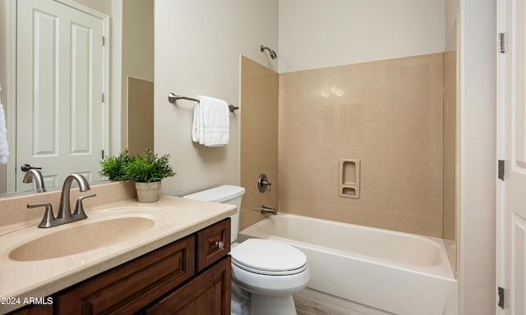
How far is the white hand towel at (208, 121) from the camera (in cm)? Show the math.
Edges: (211, 97), (211, 147)
Physical size ≈ 31.7 cm
Size in the image = 147 - 97 = 50 px
Focal length ≈ 270 px
Depth = focal length * physical size / size in the image = 270 * 31.7 / 50 = 171.2 cm
